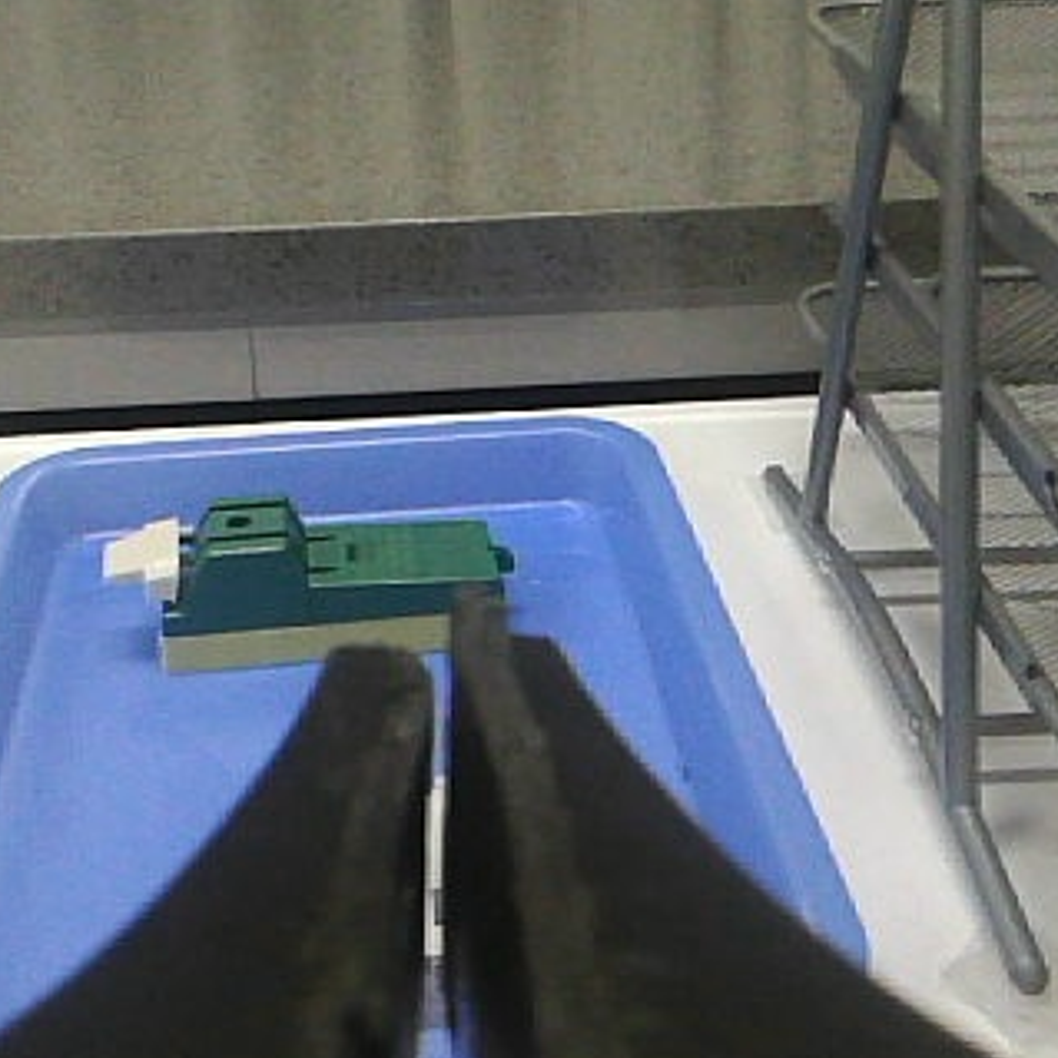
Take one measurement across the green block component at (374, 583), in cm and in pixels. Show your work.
Actual size ≈ 10.9 cm
Edge pixels: (177, 583), (499, 583)
Size in pixels = 499 - 177 = 322 px
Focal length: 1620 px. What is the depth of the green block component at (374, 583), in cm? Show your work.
Depth = focal length × actual size / size in pixels = 1620 × 10.9 / 322 = 54.8 cm
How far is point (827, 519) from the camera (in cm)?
63.1
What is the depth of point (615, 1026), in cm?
7.0
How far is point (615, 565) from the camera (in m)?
0.612
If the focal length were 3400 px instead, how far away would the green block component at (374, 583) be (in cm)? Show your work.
Depth = focal length × actual size / size in pixels = 3400 × 10.9 / 322 = 115.1 cm
